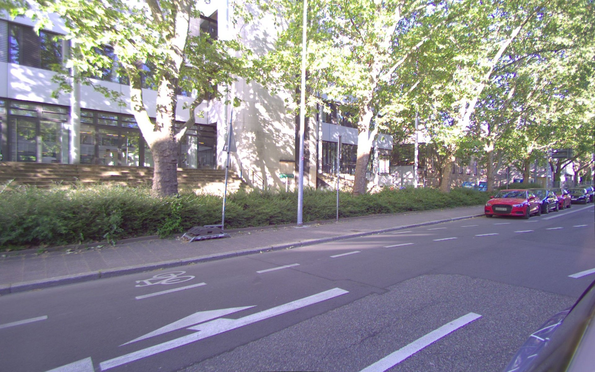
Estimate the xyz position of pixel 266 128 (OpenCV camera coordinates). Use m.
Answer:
(-1.75, -3.29, 19.50)

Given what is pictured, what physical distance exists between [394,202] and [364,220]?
3.81m

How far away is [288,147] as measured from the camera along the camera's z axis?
20.7m

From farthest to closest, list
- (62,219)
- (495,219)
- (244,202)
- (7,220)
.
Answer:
1. (495,219)
2. (244,202)
3. (62,219)
4. (7,220)

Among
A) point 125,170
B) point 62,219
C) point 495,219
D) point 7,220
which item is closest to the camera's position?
point 7,220

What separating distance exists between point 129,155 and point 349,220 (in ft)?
57.8

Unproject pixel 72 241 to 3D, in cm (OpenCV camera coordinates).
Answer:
(-482, 124, 671)

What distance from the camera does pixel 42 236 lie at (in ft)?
20.8

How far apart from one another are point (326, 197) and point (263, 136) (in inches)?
321

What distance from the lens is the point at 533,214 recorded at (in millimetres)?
15848

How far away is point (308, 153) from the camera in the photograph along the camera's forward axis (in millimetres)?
21962

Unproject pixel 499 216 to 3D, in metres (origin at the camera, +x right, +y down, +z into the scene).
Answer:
(10.27, 1.63, 15.36)

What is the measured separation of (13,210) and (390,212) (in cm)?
1322

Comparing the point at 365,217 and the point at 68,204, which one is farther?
the point at 365,217

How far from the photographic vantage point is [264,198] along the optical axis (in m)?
11.4

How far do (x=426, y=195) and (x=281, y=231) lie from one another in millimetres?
11212

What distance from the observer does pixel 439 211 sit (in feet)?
52.9

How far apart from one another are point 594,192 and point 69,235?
136 feet

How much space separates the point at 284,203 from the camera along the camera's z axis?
424 inches

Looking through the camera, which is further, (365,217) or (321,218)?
(365,217)

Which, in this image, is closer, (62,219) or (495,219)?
(62,219)

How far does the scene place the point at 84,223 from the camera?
6.83 m

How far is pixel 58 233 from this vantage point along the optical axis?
6530 millimetres
